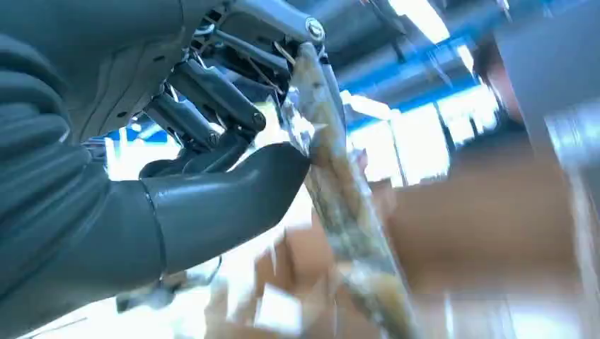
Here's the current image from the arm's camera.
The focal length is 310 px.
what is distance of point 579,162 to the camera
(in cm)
23.9 cm.
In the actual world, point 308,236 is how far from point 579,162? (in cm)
22.3 cm.
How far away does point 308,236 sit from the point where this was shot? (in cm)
24.2 cm.
